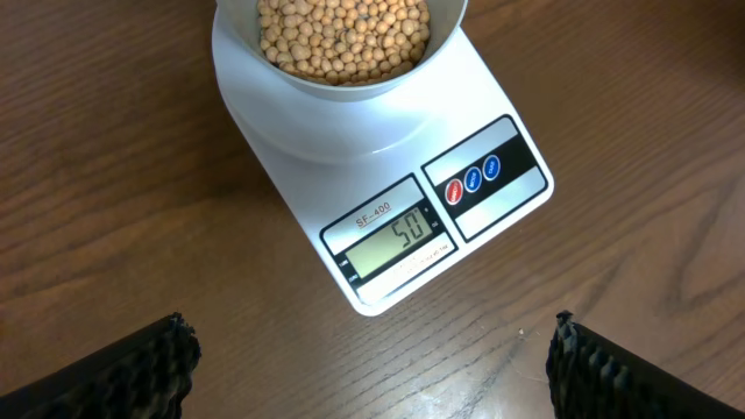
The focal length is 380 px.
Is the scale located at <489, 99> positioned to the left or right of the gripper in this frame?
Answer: Right
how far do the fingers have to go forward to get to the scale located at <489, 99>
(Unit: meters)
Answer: 0.173 m
